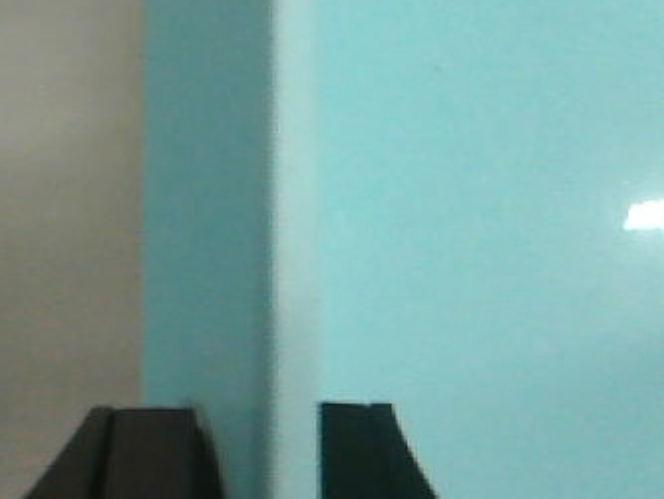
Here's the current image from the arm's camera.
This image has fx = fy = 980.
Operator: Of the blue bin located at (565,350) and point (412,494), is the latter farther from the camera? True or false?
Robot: False.
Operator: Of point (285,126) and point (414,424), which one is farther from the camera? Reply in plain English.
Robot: For point (414,424) versus point (285,126), the deeper object is point (414,424).
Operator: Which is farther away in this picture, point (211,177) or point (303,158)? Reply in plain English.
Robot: Of point (211,177) and point (303,158), the one with the larger depth is point (211,177).
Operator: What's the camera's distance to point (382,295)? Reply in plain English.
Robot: Point (382,295) has a depth from the camera of 227 mm.
